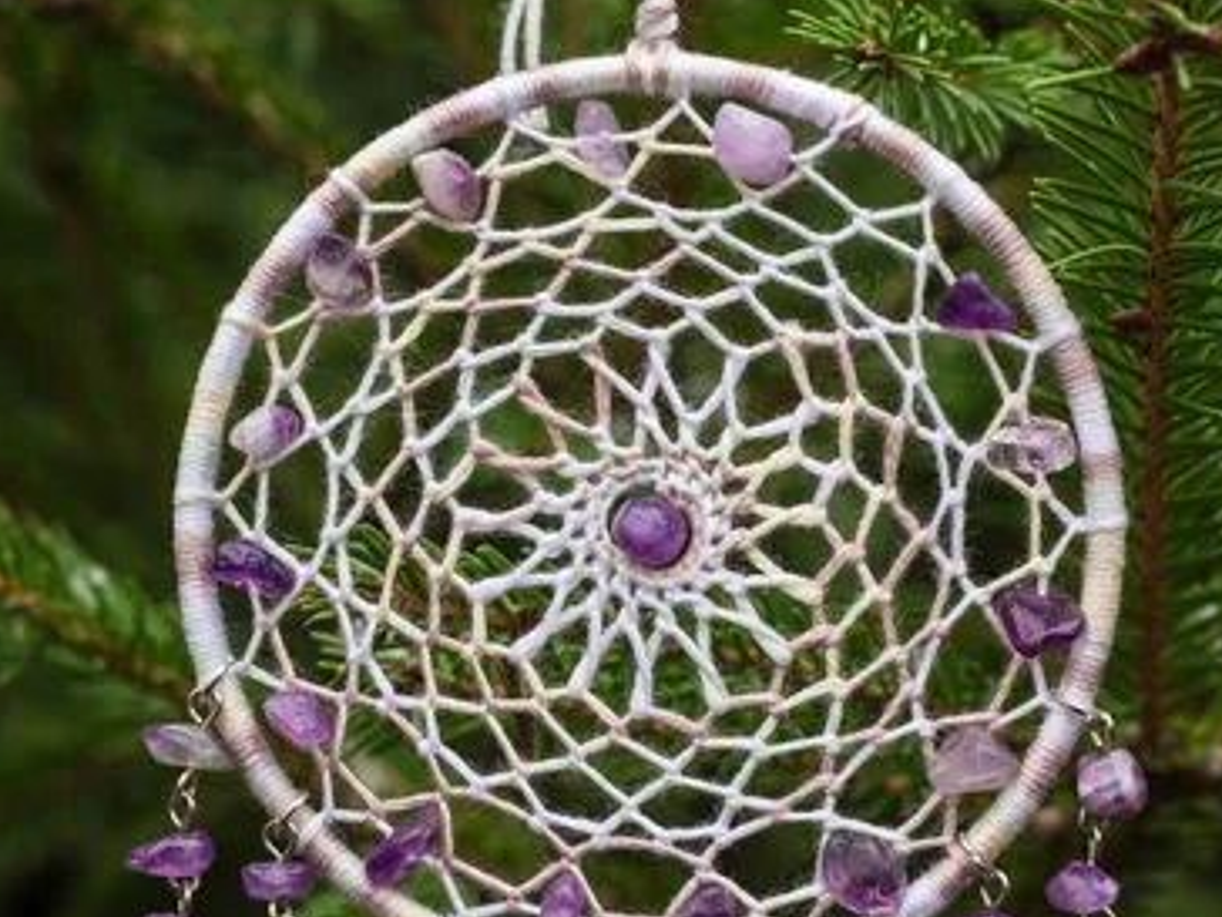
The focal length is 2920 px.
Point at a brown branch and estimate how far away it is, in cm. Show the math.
Pixel: (1153, 414)
Endpoints: (1153, 750), (1166, 65)
Size in the image = √((1166 − 1153)² + (750 − 65)²) = 685 px
True size ≈ 8.6 cm
Depth = focal length × true size ÷ size in the image = 2920 × 8.6 ÷ 685 = 36.7 cm
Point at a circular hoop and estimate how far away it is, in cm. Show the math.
Pixel: (1049, 340)
Endpoints: (203, 367), (1102, 663)
Size in the image = √((1102 − 203)² + (663 − 367)²) = 946 px
True size ≈ 12.0 cm
Depth = focal length × true size ÷ size in the image = 2920 × 12.0 ÷ 946 = 37.0 cm
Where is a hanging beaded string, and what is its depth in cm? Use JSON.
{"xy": [1096, 908], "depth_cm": 35.9}
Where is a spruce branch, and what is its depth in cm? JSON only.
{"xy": [1169, 273], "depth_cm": 35.0}
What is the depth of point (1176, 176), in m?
0.34
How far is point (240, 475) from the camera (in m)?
0.38
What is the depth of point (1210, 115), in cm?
34.1
